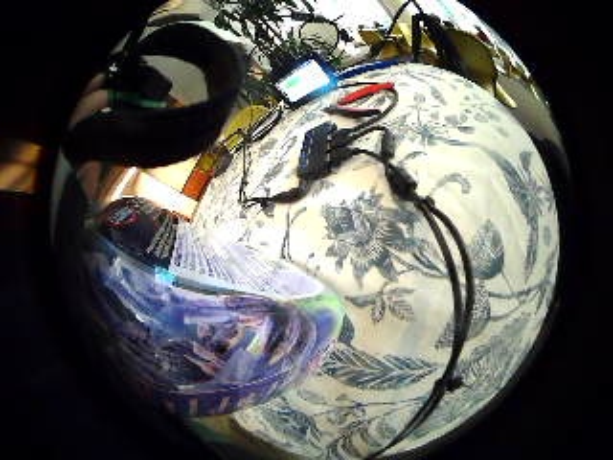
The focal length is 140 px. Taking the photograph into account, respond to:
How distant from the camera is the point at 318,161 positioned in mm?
153

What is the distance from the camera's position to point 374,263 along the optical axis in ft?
0.321

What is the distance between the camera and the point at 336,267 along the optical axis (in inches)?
4.45

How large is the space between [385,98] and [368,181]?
15.7 cm

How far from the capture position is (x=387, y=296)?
0.276 feet

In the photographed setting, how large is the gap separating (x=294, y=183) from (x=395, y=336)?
0.616 feet

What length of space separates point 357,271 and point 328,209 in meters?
0.063

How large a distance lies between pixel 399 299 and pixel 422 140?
14.2cm

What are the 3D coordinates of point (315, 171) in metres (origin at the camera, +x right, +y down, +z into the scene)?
(0.004, -0.055, 0.154)

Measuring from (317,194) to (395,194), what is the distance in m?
0.080

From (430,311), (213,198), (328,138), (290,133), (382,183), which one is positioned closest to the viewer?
(430,311)

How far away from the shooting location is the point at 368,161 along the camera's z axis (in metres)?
0.132

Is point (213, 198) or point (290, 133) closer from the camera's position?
point (290, 133)

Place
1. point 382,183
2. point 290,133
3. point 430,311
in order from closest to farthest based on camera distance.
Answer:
point 430,311 → point 382,183 → point 290,133

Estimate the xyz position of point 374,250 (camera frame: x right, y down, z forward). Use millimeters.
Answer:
(47, 21, 102)

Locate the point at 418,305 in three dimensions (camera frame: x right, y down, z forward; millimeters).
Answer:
(68, 54, 69)

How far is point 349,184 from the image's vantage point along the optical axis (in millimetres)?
136

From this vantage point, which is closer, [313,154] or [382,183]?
[382,183]

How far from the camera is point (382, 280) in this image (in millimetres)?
90

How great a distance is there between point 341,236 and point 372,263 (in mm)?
34

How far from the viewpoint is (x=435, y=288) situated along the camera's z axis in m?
0.066

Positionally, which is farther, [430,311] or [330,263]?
[330,263]

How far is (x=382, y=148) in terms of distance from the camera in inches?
4.60
